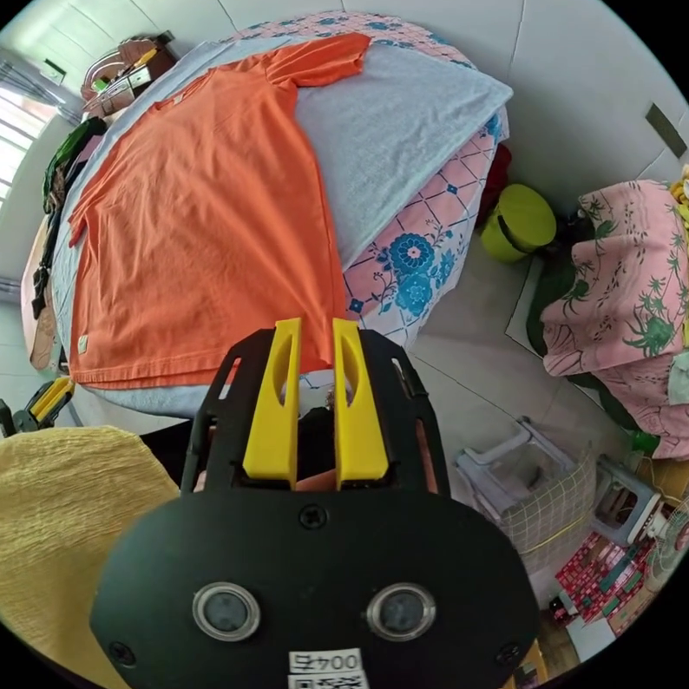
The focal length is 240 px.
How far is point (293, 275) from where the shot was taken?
25.4 centimetres

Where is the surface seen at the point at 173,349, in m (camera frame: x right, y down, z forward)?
(-0.233, 0.009, 0.278)

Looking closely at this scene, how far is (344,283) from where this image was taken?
261mm

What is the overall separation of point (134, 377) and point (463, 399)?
117.0cm

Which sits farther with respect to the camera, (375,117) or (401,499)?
(375,117)

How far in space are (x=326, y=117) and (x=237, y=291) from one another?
303 mm

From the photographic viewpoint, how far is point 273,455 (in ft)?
0.204

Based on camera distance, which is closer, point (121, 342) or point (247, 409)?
point (247, 409)

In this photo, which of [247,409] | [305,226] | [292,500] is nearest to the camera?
[292,500]

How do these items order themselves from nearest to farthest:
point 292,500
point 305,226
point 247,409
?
point 292,500 < point 247,409 < point 305,226

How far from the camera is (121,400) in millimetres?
298

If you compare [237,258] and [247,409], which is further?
[237,258]

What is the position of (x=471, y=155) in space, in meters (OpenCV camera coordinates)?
(0.179, -0.248, 0.242)

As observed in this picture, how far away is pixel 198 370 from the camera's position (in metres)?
0.271

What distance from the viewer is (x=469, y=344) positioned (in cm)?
104.1

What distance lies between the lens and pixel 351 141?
0.263 meters

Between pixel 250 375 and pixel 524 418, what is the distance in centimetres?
130.4

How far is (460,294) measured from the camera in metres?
1.057

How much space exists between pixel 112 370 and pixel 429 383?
3.648 ft

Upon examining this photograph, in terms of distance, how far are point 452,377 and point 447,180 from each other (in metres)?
0.951

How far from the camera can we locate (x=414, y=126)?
0.817 feet

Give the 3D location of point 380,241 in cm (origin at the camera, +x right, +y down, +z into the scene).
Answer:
(4.2, -11.5, 25.7)

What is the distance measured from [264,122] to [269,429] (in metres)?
0.443
